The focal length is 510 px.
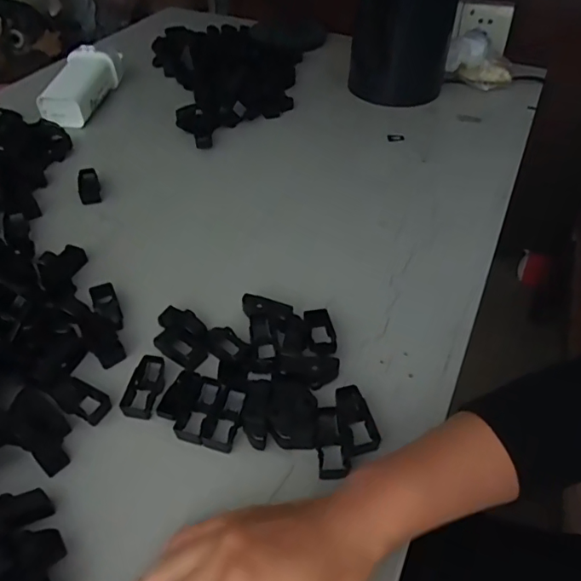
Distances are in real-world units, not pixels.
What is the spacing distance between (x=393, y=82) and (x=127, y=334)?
654mm

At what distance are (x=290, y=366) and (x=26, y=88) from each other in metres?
0.686

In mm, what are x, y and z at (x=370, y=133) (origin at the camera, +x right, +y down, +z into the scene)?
(115, -226, 739)

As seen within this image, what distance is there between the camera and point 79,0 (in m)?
2.267

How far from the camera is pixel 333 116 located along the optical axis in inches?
30.91

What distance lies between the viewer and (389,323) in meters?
0.482

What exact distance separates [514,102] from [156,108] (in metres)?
0.557

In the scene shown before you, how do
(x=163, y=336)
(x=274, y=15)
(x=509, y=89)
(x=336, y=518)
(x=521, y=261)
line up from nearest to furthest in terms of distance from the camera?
1. (x=336, y=518)
2. (x=163, y=336)
3. (x=509, y=89)
4. (x=274, y=15)
5. (x=521, y=261)

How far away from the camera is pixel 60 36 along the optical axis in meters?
2.130

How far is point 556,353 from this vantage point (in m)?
1.173

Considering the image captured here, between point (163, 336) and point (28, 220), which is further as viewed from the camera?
point (28, 220)

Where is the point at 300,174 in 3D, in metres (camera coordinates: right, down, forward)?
(0.013, -0.150, 0.662)

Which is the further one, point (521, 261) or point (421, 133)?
point (521, 261)

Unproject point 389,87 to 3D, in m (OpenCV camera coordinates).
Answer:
(0.172, -0.353, 0.890)

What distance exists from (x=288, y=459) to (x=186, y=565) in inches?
4.24

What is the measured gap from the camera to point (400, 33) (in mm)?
786

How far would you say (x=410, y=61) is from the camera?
2.736ft

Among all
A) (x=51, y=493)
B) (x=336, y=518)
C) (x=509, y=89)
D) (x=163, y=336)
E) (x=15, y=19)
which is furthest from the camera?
(x=15, y=19)

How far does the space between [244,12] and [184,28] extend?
0.712 ft

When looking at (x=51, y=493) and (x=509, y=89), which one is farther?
(x=509, y=89)

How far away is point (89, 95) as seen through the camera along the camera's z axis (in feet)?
2.484

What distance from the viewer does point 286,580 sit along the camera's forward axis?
26.0cm

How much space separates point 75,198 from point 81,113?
19.7 cm
